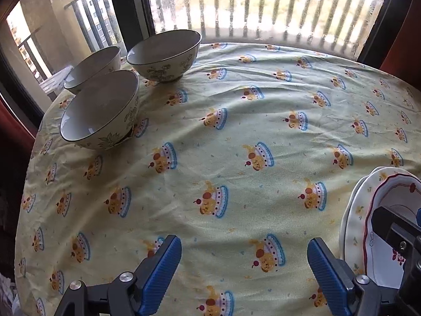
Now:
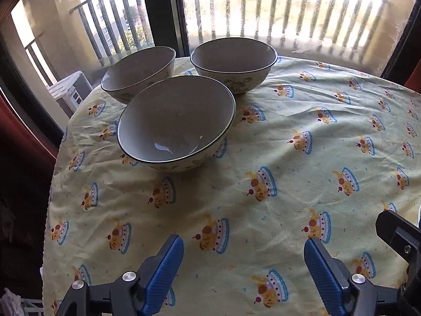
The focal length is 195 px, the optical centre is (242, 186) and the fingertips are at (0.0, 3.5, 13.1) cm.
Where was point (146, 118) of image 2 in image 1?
[84, 109]
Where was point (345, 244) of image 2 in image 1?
[243, 222]
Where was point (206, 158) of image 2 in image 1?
[115, 137]
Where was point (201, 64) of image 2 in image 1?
[133, 59]
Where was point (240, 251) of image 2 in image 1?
[137, 217]
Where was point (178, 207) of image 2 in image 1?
[101, 178]
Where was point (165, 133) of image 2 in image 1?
[96, 120]
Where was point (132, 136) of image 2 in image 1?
[71, 124]
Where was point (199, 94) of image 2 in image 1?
[120, 86]
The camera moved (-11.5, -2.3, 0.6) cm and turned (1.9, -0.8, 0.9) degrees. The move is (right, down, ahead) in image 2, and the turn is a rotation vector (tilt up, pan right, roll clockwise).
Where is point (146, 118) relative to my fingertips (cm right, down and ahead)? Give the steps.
Same point in image 1: (84, 109)
Lens distortion: too large to triangulate
Estimated depth ~ 19.7 cm
Right of the camera ~ -11.3 cm
Down from the camera ~ -7.8 cm
Offset = (right, down, depth) - fingertips = (-11.3, -7.8, 19.7) - (0.0, 3.5, 13.1) = (-11.3, -11.3, 6.6) cm
Between the fingers? no
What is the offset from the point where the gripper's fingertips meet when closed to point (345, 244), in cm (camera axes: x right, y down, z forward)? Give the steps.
Same point in image 1: (243, 222)
Lens distortion: too large to triangulate
Estimated depth ~ 19.6 cm
Right of the camera ~ 11.9 cm
Down from the camera ~ 6.8 cm
Offset = (right, down, depth) - fingertips = (11.9, 6.8, 19.6) - (0.0, 3.5, 13.1) = (11.9, 3.3, 6.5) cm
Between the fingers? no
